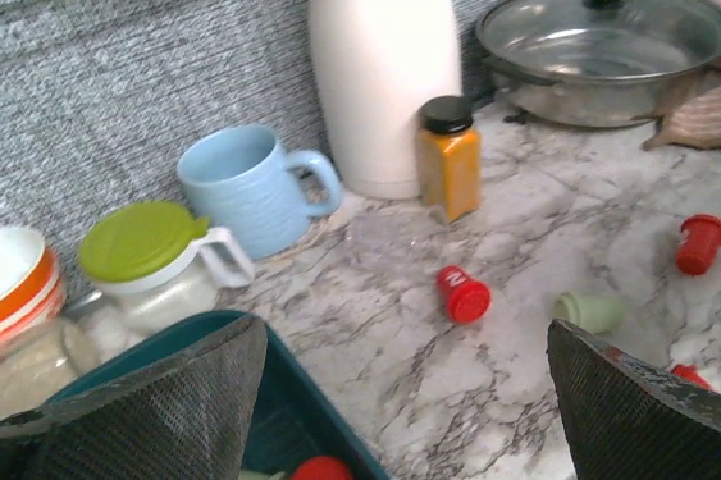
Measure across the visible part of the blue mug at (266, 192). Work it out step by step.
Real size: about 12.0 cm
Edge pixels: (219, 132), (300, 236)
Size in the image = sqrt((300 - 219)^2 + (236 - 132)^2) = 132 px
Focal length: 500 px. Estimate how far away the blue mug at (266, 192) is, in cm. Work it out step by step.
Depth = focal length * real size / size in the image = 500 * 12.0 / 132 = 45.5 cm
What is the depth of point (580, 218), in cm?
46.1
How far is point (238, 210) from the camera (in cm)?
41.0
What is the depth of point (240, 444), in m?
0.130
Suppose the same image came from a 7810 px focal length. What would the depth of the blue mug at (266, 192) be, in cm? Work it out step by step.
Depth = focal length * real size / size in the image = 7810 * 12.0 / 132 = 710.0 cm
